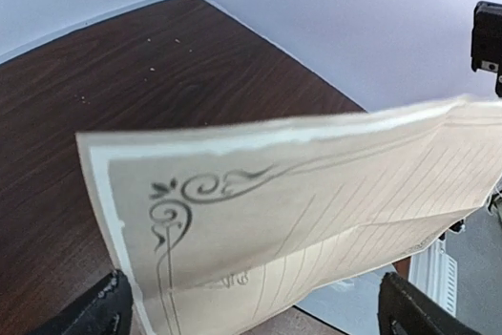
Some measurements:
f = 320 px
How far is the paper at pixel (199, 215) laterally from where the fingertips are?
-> 1.5cm left
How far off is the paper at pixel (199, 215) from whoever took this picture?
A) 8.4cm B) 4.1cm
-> A
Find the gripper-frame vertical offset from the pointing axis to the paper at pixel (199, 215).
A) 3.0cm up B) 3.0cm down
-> A
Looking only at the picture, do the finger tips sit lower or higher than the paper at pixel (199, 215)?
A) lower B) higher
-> A
